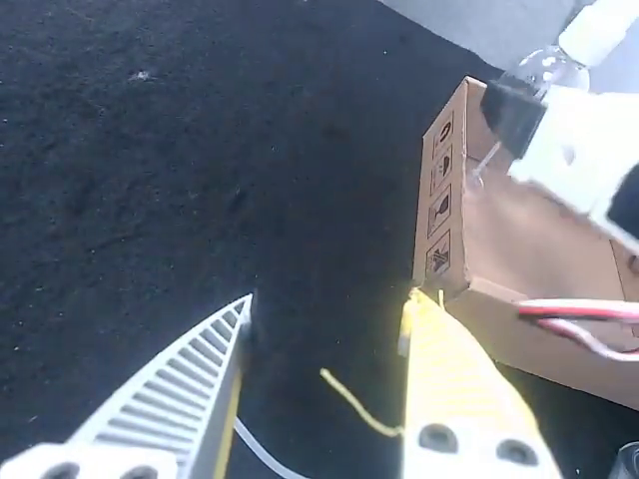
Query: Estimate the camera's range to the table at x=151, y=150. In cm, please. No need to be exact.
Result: 26
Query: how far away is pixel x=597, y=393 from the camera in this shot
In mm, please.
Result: 253
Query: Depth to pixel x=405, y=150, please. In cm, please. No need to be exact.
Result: 33
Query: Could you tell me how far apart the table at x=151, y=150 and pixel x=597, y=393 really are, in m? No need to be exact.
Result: 0.29
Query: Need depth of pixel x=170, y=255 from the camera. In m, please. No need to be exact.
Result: 0.22
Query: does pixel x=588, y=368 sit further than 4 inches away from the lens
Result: Yes
